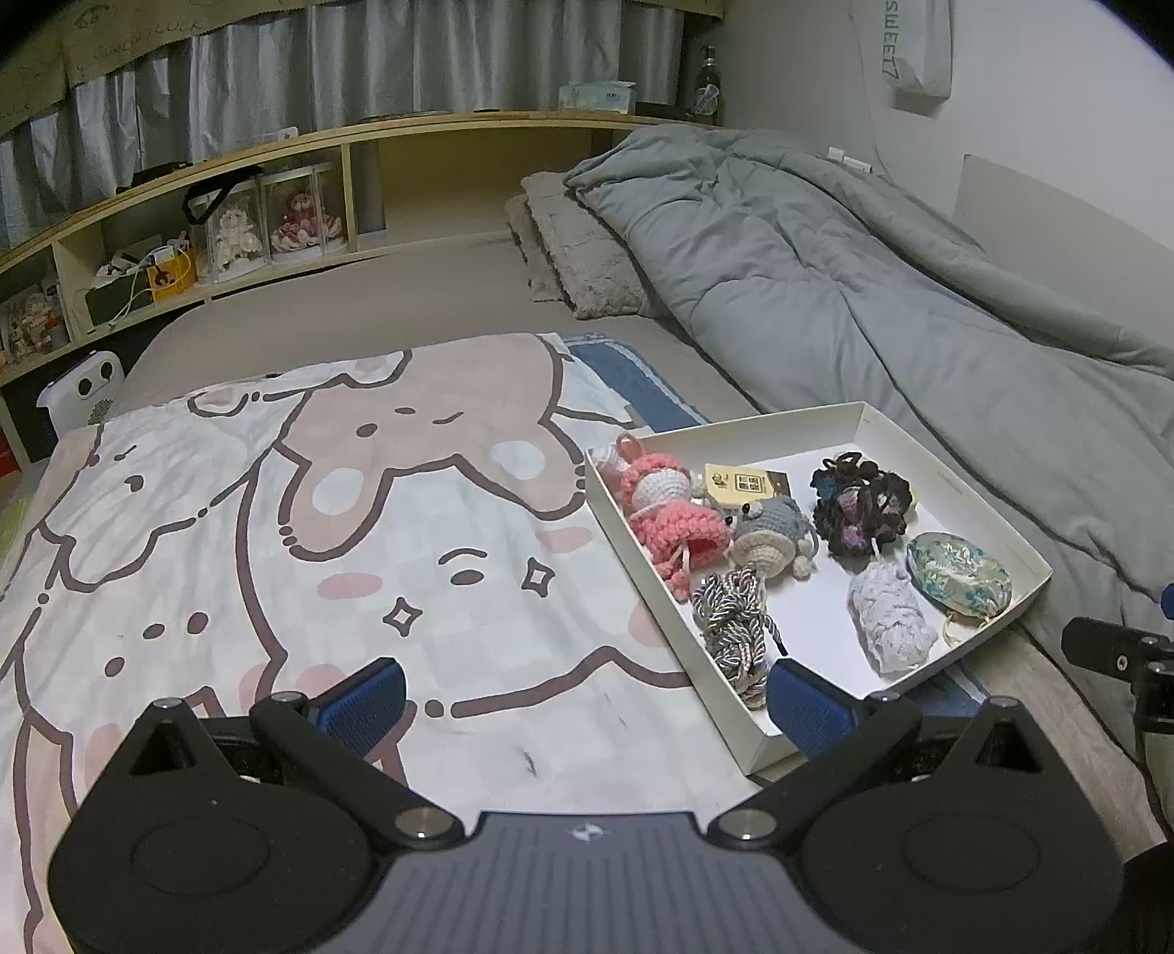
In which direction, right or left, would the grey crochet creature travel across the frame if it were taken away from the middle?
Right.
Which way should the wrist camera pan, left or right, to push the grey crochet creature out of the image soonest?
Left.
